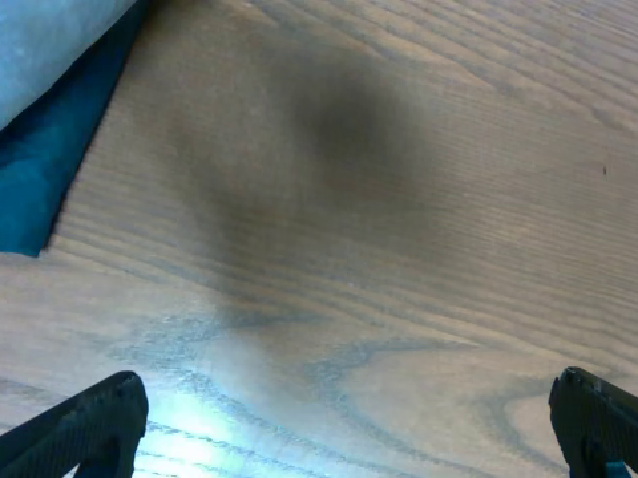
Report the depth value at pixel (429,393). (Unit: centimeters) 26.3
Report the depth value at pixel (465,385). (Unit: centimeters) 26.6
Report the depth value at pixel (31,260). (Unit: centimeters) 24.7
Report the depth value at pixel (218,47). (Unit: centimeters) 28.0
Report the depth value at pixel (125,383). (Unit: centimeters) 8.9
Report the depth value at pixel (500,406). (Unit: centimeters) 26.7
